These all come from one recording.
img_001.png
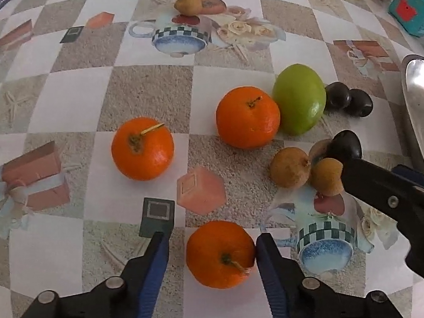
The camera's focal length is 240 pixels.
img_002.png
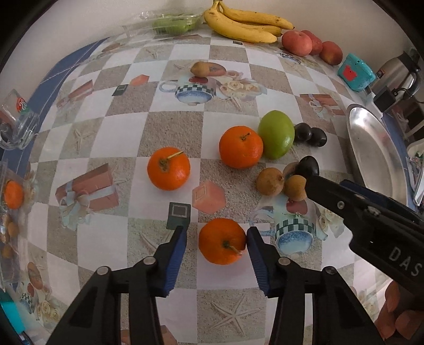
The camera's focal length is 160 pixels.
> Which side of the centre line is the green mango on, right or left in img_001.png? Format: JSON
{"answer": "right"}
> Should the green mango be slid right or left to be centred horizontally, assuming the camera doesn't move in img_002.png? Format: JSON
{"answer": "left"}
